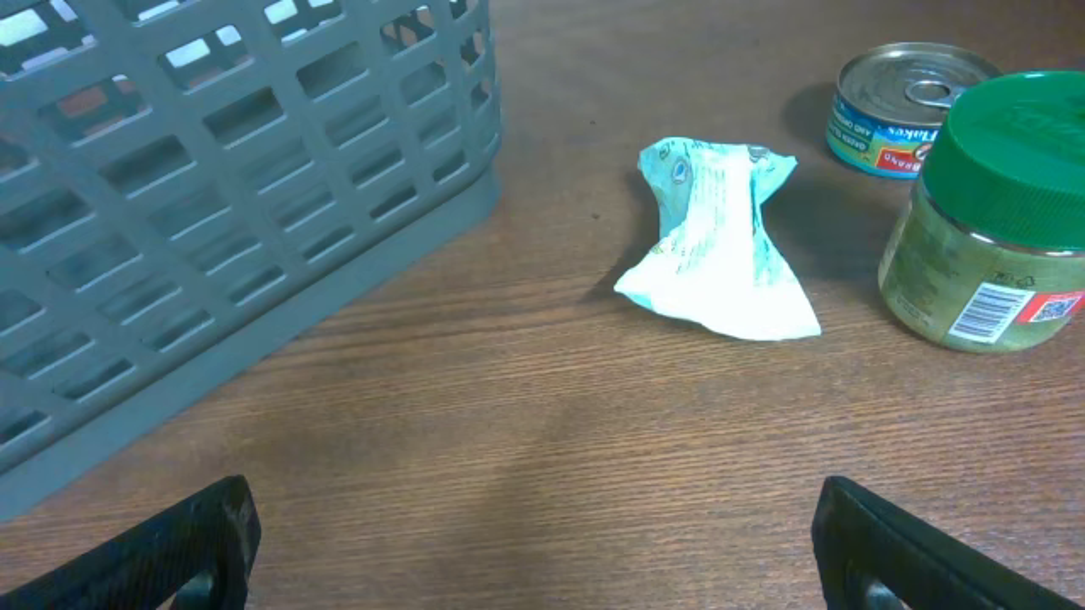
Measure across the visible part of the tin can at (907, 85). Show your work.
Real size: about 8.0 cm
Edge pixels: (847, 161), (942, 44)
Apparent size = sqrt((942 - 847)^2 + (161 - 44)^2) = 151 px
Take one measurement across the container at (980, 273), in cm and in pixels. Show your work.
Real size: about 9.9 cm
Edge pixels: (981, 85), (981, 351)
Apparent size = 351 - 85 = 266 px
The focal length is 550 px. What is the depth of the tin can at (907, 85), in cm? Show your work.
Depth = focal length * real size / apparent size = 550 * 8.0 / 151 = 29.1 cm
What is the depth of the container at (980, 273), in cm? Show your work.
Depth = focal length * real size / apparent size = 550 * 9.9 / 266 = 20.5 cm
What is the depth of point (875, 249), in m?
0.260
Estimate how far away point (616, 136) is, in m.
0.354
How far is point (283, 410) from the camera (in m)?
0.264
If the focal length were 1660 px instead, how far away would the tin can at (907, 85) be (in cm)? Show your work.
Depth = focal length * real size / apparent size = 1660 * 8.0 / 151 = 87.9 cm
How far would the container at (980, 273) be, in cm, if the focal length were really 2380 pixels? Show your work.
Depth = focal length * real size / apparent size = 2380 * 9.9 / 266 = 88.6 cm
